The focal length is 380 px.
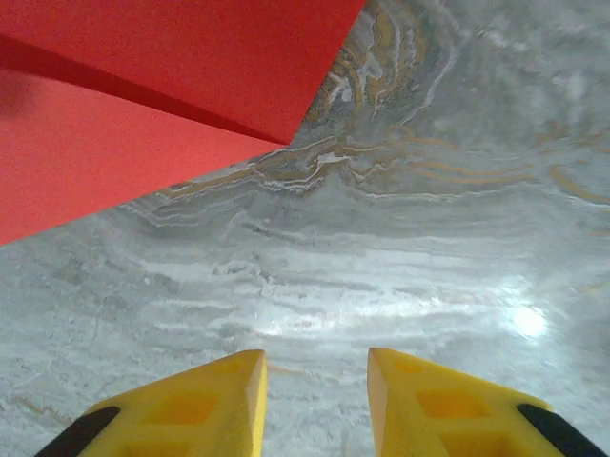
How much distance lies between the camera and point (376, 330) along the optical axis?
0.484 feet

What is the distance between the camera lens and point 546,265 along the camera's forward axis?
0.457ft

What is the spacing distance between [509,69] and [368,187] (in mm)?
60

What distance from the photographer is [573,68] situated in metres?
0.122

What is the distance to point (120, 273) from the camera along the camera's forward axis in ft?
0.473

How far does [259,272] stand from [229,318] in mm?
23

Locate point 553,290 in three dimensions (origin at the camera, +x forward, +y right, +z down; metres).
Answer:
(0.142, 0.093, 0.024)

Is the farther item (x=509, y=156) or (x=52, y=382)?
(x=52, y=382)

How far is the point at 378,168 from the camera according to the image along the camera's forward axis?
0.433 feet

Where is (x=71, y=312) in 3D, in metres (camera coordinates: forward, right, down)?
(0.149, -0.096, 0.034)

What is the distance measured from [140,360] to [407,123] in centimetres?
14.0

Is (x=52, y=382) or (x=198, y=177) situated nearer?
(x=198, y=177)

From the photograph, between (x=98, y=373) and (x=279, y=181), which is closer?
(x=279, y=181)

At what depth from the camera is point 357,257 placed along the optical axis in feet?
0.460

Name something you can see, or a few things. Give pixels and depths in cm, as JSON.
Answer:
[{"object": "marble table", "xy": [429, 219], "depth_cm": 13.6}]

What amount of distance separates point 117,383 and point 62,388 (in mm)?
25

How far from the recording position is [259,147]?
13.0cm

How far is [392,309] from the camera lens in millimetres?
145
